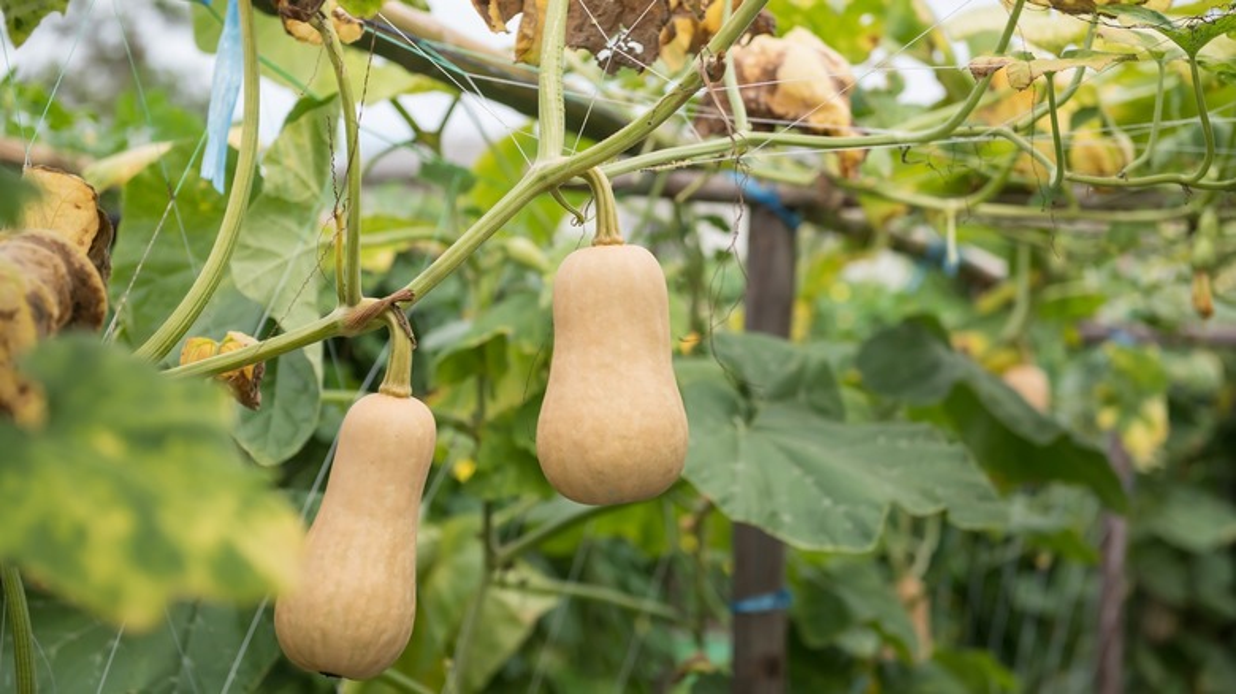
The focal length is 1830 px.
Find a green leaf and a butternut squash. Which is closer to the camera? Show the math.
Green leaf: pixel (816, 455), depth ≈ 172.7 cm
Butternut squash: pixel (363, 545), depth ≈ 115.0 cm
Comparison: 115.0 < 172.7
Closer: butternut squash
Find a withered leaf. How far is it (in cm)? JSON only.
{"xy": [789, 89], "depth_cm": 162.2}
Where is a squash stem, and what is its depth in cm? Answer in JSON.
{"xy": [352, 162], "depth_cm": 117.3}
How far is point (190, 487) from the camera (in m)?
0.864
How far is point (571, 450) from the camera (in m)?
1.171
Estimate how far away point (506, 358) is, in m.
1.757
